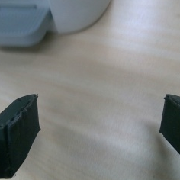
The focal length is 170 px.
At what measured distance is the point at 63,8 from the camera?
5.65 inches

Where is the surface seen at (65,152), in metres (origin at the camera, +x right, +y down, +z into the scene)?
(-0.017, 0.042, 0.111)

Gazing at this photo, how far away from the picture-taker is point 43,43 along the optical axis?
0.166 m

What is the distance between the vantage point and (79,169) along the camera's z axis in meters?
0.105

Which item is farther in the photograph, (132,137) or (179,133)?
(132,137)

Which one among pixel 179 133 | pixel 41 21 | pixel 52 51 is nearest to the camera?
pixel 179 133

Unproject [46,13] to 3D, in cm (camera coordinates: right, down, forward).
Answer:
(-3.6, -6.3, 13.5)

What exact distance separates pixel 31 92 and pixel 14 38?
0.044 metres

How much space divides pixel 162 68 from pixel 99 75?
2.10 inches

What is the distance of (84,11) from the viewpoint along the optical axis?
15.1 cm

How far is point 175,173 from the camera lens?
0.101 metres

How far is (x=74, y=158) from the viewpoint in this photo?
4.27 inches

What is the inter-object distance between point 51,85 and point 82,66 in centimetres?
3.2

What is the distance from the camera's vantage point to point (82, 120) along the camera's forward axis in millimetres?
122

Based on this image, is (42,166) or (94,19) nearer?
(42,166)

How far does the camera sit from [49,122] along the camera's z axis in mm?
123

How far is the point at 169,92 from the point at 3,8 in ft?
0.523
